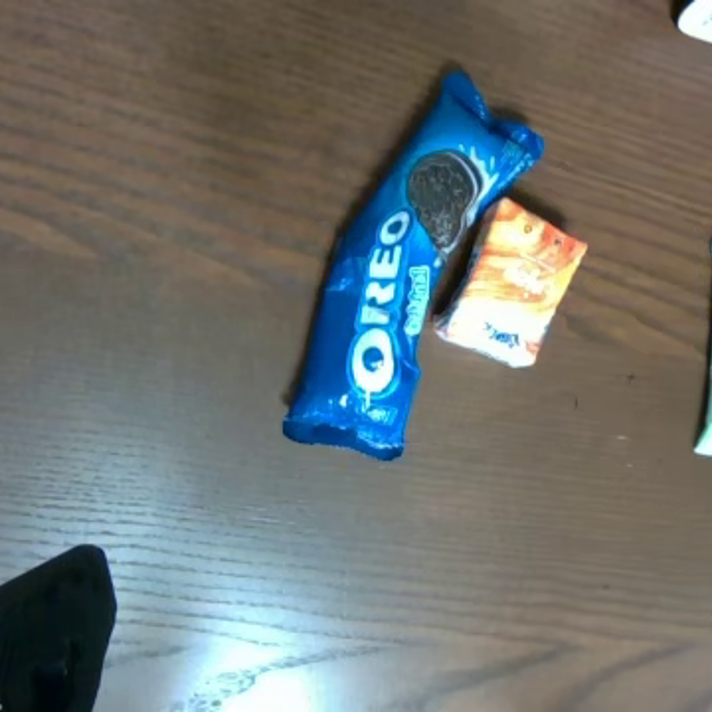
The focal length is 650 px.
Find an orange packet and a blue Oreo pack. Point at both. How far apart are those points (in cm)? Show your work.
Orange packet: pixel (525, 258), depth ≈ 31.6 cm
Blue Oreo pack: pixel (469, 155), depth ≈ 30.5 cm
Gap in the image plane ≈ 5.5 cm
Depth gap = 31.6 − 30.5 = 1.1 cm
Distance = √(gap in the image plane² + depth gap²) = √(5.5² + 1.1²) = 5.6 cm
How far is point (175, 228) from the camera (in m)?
0.301
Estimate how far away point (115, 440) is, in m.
0.302
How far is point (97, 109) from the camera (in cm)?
28.8
